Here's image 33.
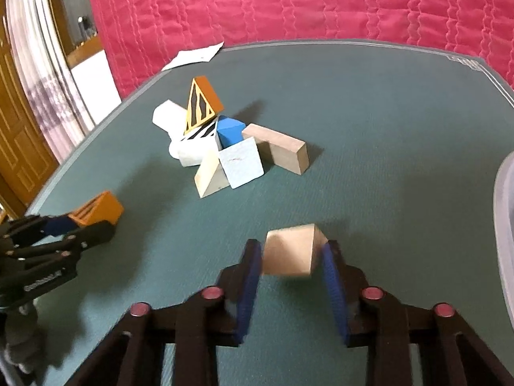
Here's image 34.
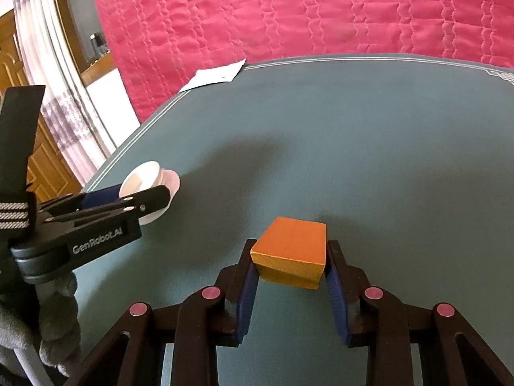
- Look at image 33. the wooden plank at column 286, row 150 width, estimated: 2.3 cm.
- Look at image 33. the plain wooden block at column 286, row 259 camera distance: 12.1 cm.
